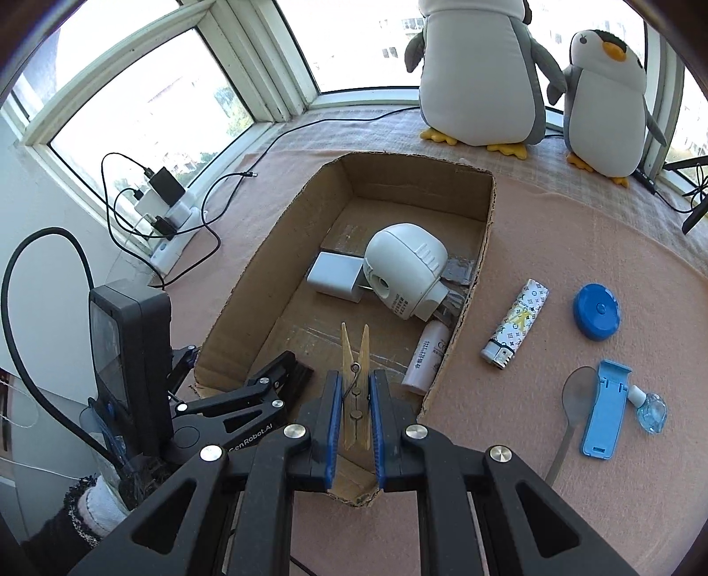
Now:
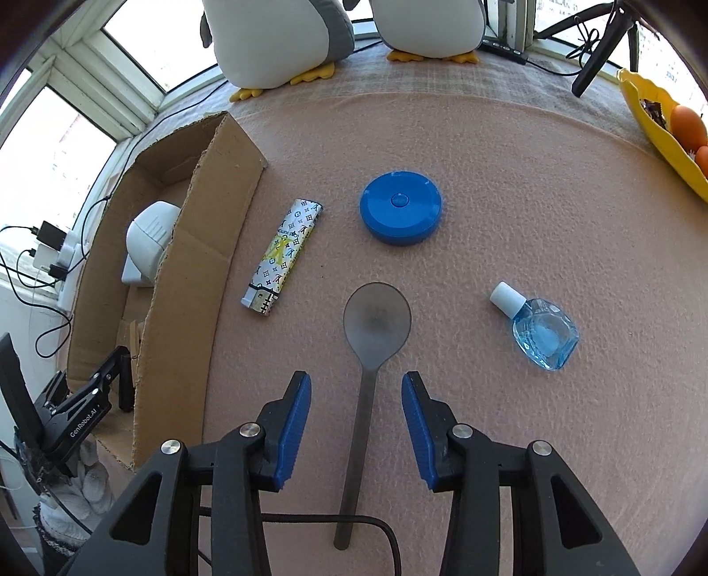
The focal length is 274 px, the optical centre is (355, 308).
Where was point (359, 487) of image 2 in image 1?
hidden
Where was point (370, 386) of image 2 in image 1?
[566, 435]
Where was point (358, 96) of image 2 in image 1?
[555, 194]
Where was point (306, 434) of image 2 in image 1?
hidden
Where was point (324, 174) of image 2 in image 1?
[542, 262]
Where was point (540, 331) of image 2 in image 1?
[652, 411]
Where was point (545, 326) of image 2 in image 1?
[655, 408]
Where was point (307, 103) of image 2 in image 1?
[512, 181]
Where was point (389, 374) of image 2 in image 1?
[576, 428]
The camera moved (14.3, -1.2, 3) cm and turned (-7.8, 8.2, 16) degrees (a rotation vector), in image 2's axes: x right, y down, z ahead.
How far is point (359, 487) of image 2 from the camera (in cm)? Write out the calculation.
In image 1: hidden, so can't triangulate
Depth ≈ 13.0 cm
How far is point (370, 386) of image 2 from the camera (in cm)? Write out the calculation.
In image 1: (566, 435)
Lens distortion: too large to triangulate
Depth ≈ 14.2 cm
